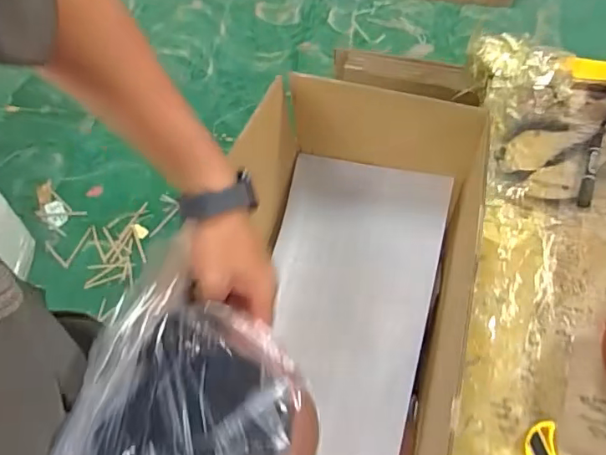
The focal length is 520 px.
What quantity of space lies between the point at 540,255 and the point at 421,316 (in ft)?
0.65

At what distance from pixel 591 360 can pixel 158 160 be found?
60.2 centimetres

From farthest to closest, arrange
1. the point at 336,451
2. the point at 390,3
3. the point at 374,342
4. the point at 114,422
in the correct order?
the point at 390,3 → the point at 374,342 → the point at 336,451 → the point at 114,422

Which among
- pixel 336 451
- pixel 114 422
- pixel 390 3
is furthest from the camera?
pixel 390 3

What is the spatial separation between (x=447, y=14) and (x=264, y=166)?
1.62 m

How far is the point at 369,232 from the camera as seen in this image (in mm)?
843

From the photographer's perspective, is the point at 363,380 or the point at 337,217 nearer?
the point at 363,380

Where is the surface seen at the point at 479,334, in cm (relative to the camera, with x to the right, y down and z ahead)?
(23.7, 14.4, 68.4)

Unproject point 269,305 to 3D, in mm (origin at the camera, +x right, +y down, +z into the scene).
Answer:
(-31, 72, 481)

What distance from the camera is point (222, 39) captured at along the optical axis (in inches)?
86.35

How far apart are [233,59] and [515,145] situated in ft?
4.83

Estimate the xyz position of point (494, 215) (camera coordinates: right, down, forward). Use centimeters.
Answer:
(29.3, -1.8, 77.7)

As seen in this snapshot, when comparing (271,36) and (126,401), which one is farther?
(271,36)

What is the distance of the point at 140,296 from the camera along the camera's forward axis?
47.6cm

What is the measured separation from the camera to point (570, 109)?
858 millimetres

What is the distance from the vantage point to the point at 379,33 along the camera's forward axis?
2.08 m

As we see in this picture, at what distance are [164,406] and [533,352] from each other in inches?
19.46

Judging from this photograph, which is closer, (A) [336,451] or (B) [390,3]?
(A) [336,451]

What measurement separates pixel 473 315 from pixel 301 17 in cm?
172.0

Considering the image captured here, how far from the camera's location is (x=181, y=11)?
2154 mm

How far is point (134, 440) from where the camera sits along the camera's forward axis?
410 millimetres

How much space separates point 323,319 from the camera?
0.82m

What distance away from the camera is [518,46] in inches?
35.01
